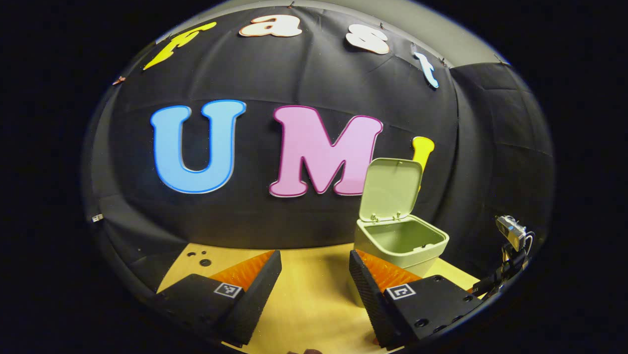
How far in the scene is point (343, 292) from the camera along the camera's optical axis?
350mm

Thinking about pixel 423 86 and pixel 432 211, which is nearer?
pixel 423 86

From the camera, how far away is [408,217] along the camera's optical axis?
0.42m

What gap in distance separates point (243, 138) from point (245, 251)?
1.594 feet

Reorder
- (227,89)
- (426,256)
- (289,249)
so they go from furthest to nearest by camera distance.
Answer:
(289,249) → (227,89) → (426,256)

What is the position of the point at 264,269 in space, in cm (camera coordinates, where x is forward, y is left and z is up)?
(9.9, 3.9, -8.1)

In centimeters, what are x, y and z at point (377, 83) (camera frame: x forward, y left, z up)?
(43.2, -21.9, 37.1)

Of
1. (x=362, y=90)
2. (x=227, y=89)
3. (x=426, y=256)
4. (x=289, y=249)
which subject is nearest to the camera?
(x=426, y=256)

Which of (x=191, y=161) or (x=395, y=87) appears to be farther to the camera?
(x=395, y=87)

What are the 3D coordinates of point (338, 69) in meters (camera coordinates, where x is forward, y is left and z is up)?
(0.396, -0.076, 0.394)

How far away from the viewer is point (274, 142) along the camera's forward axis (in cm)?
41.5

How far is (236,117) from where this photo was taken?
0.37 m

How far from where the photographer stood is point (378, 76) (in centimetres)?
42.3

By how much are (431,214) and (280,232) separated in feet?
2.69

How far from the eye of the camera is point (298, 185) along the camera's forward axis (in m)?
0.47

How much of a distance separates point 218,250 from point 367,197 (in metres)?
0.61

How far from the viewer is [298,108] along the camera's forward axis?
404 mm

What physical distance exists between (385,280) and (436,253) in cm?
26.7

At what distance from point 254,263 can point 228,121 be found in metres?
0.40

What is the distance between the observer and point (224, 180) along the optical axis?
15.88 inches

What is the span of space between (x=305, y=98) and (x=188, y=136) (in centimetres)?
35.9

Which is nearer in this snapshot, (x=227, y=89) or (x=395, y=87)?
(x=227, y=89)

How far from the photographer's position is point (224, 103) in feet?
1.13
